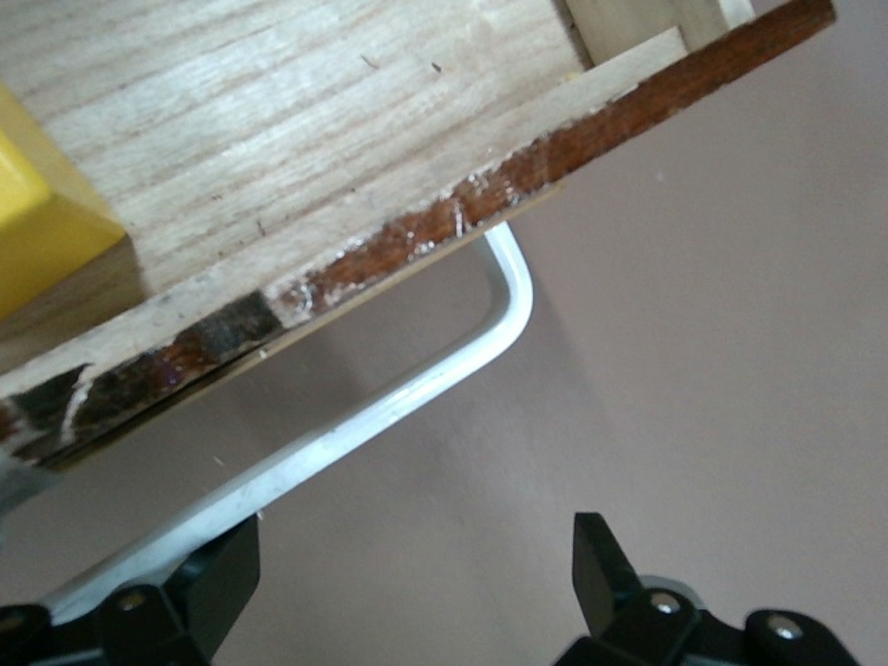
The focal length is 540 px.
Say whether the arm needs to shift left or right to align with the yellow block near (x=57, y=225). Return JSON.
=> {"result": "left"}
